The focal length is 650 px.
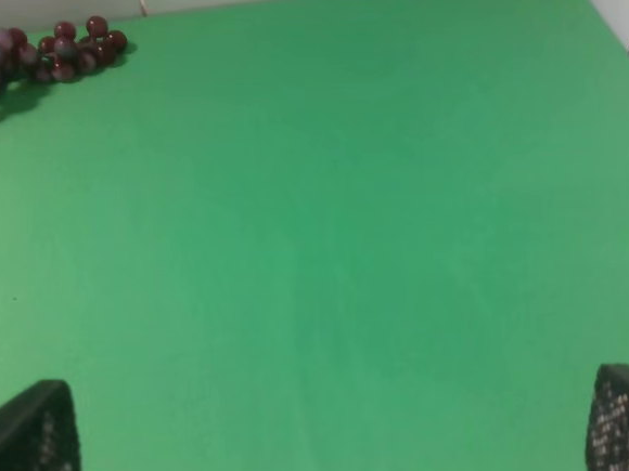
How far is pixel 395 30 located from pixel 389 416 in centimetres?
36.6

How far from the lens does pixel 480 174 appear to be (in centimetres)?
46.6

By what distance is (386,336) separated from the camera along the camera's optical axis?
1.258 feet

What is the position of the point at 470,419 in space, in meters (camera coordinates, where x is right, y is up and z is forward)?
(0.082, -0.097, 0.347)

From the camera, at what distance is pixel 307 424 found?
13.79 inches

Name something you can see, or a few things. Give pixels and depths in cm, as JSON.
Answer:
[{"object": "grapes", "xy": [34, 53], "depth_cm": 51.8}]

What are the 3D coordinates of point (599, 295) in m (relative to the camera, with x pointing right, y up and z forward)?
(0.168, -0.035, 0.394)

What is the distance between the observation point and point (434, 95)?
52.7 centimetres

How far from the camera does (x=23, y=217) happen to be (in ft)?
1.511

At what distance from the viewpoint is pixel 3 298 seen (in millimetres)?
416

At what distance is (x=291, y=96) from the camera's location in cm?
53.4

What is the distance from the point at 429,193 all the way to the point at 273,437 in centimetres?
20.4

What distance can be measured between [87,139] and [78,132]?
1.1 centimetres

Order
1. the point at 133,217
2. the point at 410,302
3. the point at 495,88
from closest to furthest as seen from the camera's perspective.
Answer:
the point at 410,302 → the point at 133,217 → the point at 495,88

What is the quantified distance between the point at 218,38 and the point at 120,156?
0.525ft

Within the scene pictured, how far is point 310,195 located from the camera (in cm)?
46.2

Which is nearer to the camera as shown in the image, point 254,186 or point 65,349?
point 65,349

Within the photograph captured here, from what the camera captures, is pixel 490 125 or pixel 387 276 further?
pixel 490 125
